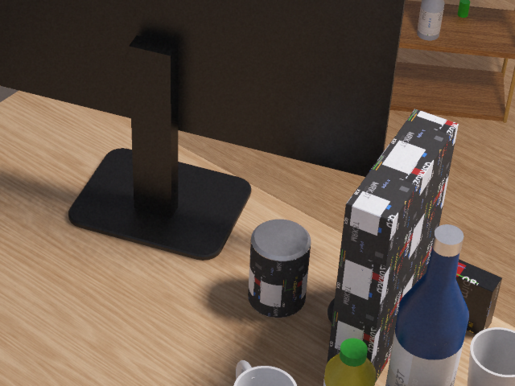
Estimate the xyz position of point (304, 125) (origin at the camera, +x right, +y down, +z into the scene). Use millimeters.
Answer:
(58, -84, 1568)

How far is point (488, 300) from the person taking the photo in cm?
154.4

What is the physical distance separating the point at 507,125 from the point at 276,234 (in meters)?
1.89

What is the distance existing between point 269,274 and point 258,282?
0.090 feet

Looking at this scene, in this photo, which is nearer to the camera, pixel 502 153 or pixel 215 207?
pixel 215 207

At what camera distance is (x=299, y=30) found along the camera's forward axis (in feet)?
4.85

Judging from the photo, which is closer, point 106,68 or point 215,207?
point 106,68

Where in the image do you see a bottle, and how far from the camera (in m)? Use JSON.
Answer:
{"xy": [431, 320], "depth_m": 1.330}

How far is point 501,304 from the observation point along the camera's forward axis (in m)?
2.83

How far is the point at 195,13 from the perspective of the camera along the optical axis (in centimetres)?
151.3

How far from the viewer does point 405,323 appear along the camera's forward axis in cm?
134.9

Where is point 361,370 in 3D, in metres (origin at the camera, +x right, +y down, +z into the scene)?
(0.115, 0.196, 1.393)

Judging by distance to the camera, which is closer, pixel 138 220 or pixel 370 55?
pixel 370 55

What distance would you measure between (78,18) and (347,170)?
0.39m

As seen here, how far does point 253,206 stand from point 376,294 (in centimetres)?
40.0

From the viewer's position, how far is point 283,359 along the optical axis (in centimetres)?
154.8

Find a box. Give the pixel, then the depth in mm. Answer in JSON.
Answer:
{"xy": [390, 234], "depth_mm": 1323}

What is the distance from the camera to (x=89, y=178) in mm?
1768

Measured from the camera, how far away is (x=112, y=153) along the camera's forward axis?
5.931 ft
